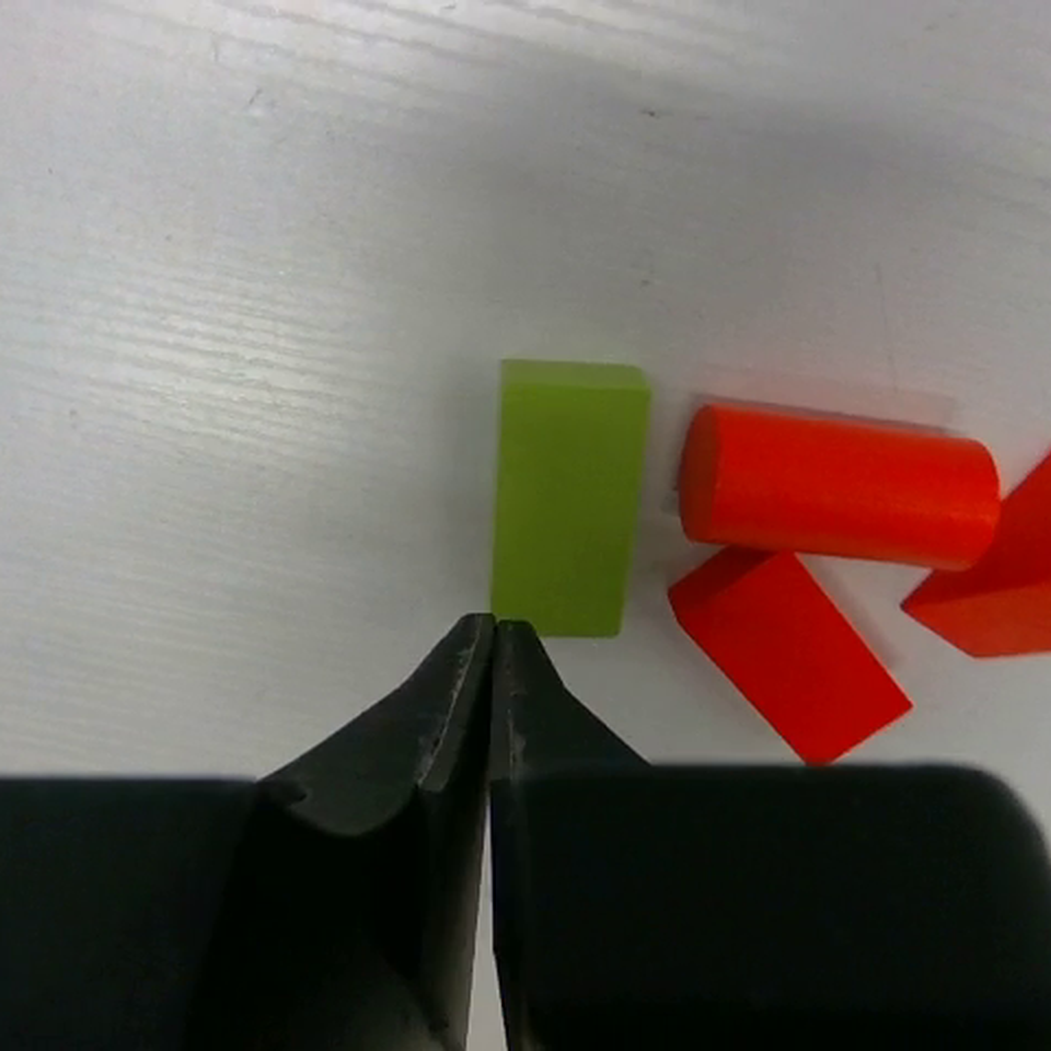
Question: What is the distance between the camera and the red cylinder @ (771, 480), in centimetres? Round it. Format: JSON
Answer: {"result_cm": 14}

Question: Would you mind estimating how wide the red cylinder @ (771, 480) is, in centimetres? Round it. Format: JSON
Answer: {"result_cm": 2}

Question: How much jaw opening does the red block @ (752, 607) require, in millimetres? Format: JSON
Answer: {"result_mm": 24}

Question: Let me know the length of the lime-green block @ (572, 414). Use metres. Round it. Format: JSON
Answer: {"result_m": 0.05}

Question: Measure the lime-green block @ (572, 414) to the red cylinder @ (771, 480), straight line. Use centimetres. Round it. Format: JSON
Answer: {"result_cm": 3}

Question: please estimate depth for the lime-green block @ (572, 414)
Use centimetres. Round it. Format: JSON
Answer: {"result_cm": 14}

